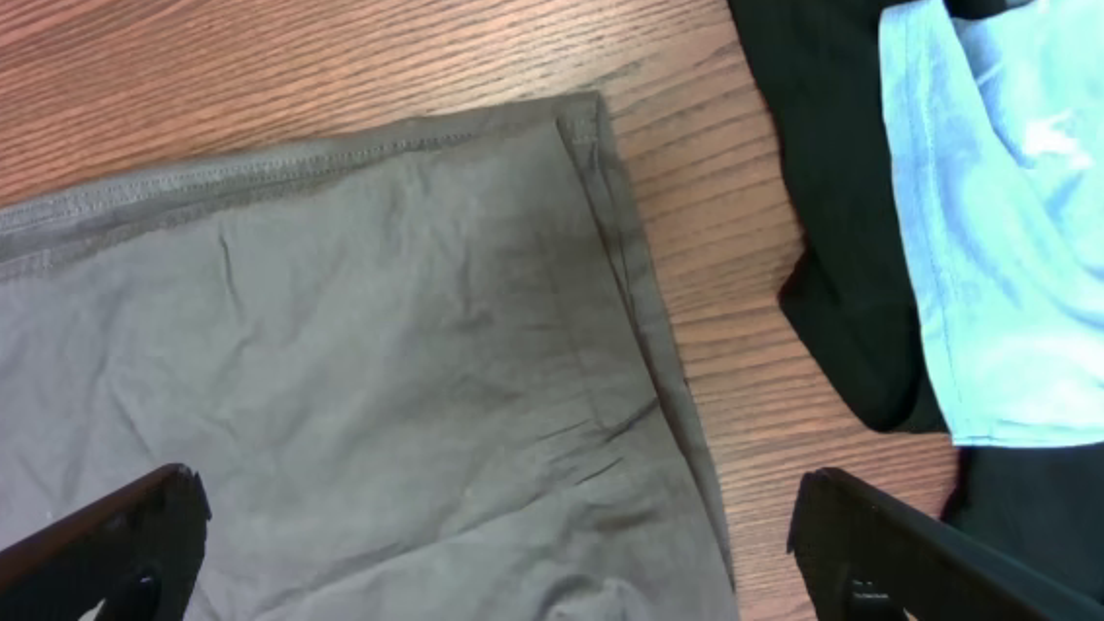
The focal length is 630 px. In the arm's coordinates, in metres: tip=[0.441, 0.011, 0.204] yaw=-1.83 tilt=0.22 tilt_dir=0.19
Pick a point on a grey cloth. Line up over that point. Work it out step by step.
Grey cloth: pixel (345, 320)
Going straight down, the gripper lands at: (543, 239)
Error right in the picture ≈ -0.100 m
Error up in the picture ≈ -0.044 m
Picture right, in the arm's axes = (cos(yaw), sin(yaw)) = (cos(-1.83), sin(-1.83)) = (-0.256, -0.967)
Picture up, in the arm's axes = (-sin(yaw), cos(yaw)) = (0.967, -0.256)
Move = error right × picture right + error up × picture up = -0.100 × (-0.256, -0.967) + (-0.044) × (0.967, -0.256) = (-0.017, 0.108) m
Goal = tip + move = (0.441, 0.011) + (-0.017, 0.108) = (0.424, 0.119) m
Length of the move = √((-0.017)² + 0.108²) = 0.109 m
Lined up to begin with (within 0.02 m)? 0.109 ≥ 0.02, so no
